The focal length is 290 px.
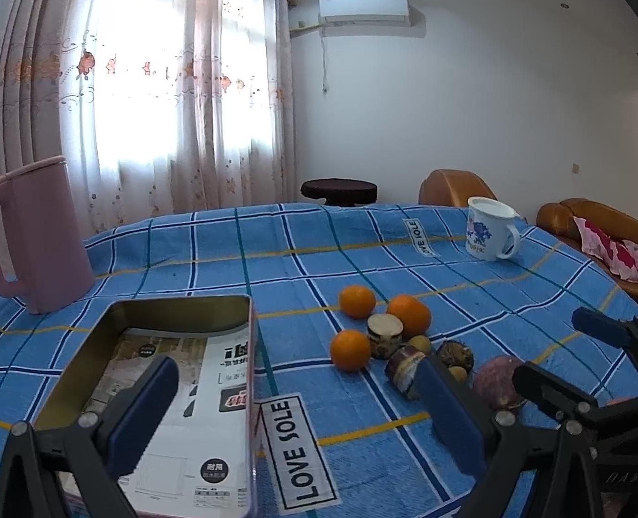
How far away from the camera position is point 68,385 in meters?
0.14

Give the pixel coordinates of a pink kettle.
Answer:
[35,237]

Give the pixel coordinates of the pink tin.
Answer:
[173,397]

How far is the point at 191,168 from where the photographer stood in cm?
130.0

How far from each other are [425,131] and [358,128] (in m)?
0.60

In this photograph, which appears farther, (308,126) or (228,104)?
(308,126)

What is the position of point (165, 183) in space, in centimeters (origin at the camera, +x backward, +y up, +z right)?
(-120.0, 37.8, -72.7)

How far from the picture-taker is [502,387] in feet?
0.52

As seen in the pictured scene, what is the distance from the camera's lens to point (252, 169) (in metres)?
2.05

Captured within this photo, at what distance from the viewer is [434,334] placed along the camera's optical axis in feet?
0.90

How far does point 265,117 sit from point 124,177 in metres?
1.34

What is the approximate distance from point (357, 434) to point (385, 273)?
25.8 centimetres

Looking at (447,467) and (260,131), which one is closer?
(447,467)

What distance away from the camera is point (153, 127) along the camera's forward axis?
41.49 inches

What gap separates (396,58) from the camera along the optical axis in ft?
6.65

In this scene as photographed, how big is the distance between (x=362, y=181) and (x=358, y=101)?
759mm

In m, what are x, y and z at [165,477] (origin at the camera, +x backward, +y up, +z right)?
(-0.121, -0.138, -0.095)

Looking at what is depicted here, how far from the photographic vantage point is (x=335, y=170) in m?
2.57

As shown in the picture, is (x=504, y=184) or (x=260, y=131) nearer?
(x=260, y=131)
